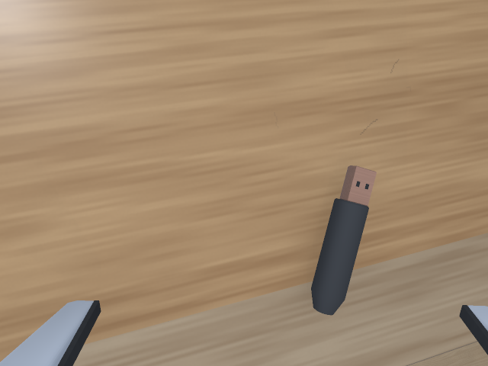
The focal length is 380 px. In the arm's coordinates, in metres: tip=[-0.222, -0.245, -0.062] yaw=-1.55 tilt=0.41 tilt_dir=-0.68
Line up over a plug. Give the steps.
Plug: at (342, 240)
Spot straight below the gripper: (256, 281)
Gap right in the image ~ 0.025 m
Gap up in the image ~ 0.015 m
Image right, in the arm's axes = (cos(yaw), sin(yaw)) = (cos(-1.55), sin(-1.55)) = (0.021, -1.000)
Image up, in the arm's axes = (-sin(yaw), cos(yaw)) = (1.000, 0.021)
Move = gap right * image right + gap up * image up = 0.025 * (0.021, -1.000) + 0.015 * (1.000, 0.021) = (0.016, -0.025) m
New position = tip + move = (-0.222, -0.245) + (0.016, -0.025) = (-0.206, -0.270) m
Length of the move = sqrt(0.016**2 + (-0.025)**2) = 0.030 m
Already lined up (within 0.02 m)? 0.030 >= 0.02, so no
